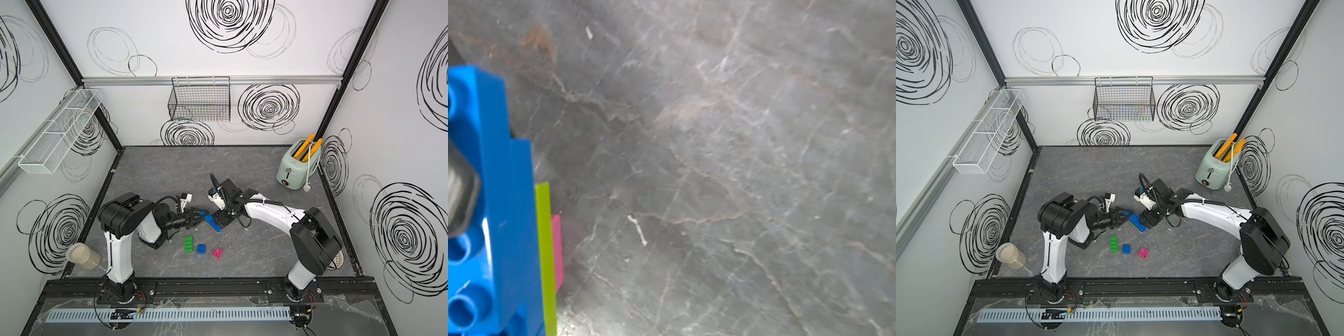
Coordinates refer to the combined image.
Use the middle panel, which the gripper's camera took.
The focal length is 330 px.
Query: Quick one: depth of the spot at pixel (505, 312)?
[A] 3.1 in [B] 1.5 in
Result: A
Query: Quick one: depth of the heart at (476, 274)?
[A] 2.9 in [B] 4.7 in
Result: A
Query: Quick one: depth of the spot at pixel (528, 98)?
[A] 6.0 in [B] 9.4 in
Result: A
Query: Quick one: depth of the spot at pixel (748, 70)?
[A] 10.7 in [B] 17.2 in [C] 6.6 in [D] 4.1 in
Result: C
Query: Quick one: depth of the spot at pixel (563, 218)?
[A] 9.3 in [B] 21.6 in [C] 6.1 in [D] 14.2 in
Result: C
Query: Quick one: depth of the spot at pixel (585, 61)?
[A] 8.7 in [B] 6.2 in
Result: B
